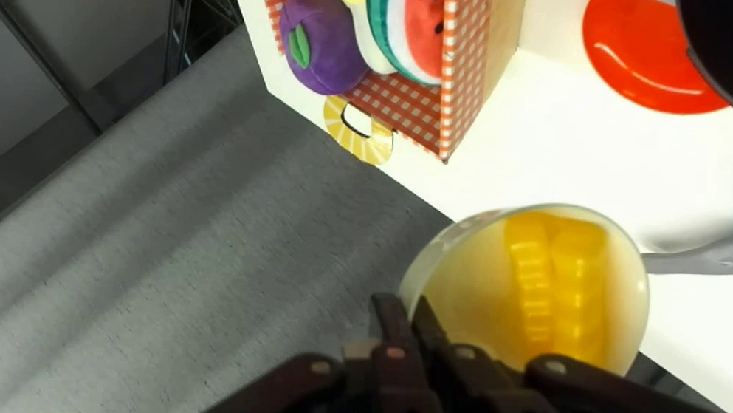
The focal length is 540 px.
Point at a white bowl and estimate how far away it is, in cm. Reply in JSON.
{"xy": [468, 289], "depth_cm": 18.5}
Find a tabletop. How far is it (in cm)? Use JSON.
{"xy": [559, 154], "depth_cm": 44.1}
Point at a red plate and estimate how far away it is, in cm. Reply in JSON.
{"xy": [640, 63], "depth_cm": 31.7}
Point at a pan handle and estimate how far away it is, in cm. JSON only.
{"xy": [692, 262], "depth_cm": 38.3}
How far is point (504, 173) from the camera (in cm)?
51.6
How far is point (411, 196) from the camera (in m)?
1.29
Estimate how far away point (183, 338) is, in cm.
125.3
